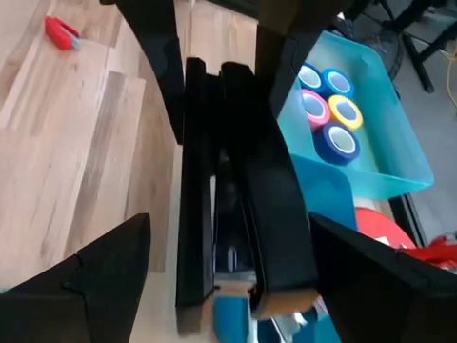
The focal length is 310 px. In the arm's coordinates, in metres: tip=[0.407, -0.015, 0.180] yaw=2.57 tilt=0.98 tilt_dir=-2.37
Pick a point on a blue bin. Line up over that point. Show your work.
Blue bin: pixel (385, 136)
Spot straight below the gripper: (231, 224)
Offset right in the image ≈ 0.333 m
Offset up in the image ≈ 0.256 m
Image right, in the arm's axes = (cos(yaw), sin(yaw)) = (cos(2.57), sin(2.57)) = (-0.841, 0.541)
Image up, in the arm's axes = (-sin(yaw), cos(yaw)) = (-0.541, -0.841)
Move = offset right × image right + offset up × image up = 0.333 × (-0.841, 0.541) + 0.256 × (-0.541, -0.841) = (-0.419, -0.035) m
Goal = tip + move = (0.407, -0.015) + (-0.419, -0.035) = (-0.012, -0.050) m
Length of the move = √((-0.419)² + (-0.035)²) = 0.420 m
Lined up before moving (within 0.02 m)? 0.420 ≥ 0.02, so no
